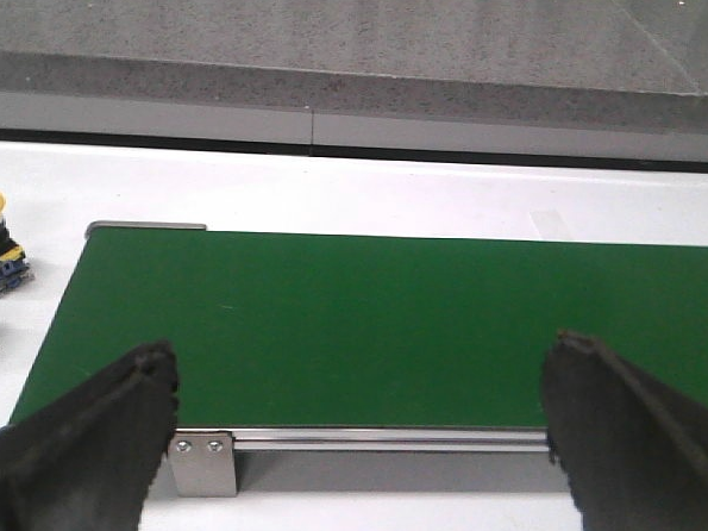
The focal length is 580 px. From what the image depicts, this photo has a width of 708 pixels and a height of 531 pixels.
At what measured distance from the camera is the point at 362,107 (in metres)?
0.559

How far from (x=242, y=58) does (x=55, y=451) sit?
51.2 centimetres

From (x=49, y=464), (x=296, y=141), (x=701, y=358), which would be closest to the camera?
(x=49, y=464)

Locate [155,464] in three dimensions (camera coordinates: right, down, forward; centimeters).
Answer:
(-3.3, 3.3, 10.0)

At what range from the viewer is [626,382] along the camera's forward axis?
86mm

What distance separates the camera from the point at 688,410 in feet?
0.259

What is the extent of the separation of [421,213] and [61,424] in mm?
485

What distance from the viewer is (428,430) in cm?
31.2

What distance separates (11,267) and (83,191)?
124 millimetres

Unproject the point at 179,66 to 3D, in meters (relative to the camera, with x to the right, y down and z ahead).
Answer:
(-0.157, -0.179, 0.521)

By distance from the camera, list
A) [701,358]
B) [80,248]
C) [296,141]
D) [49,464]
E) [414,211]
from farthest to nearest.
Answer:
[296,141] > [414,211] > [80,248] > [701,358] > [49,464]

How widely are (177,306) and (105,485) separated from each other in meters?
0.283

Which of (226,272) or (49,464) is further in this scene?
(226,272)

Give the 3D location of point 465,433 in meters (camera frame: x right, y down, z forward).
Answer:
(0.059, 0.089, 0.315)

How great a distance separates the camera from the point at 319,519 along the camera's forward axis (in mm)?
342

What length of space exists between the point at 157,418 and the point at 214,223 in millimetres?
427

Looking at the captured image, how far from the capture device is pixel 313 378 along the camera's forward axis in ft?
1.078

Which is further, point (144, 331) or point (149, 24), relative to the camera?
point (149, 24)

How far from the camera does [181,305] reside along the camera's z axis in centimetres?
35.9

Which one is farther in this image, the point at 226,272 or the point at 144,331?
the point at 226,272

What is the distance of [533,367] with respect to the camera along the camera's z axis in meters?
0.346

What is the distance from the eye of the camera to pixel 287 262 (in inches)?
15.42
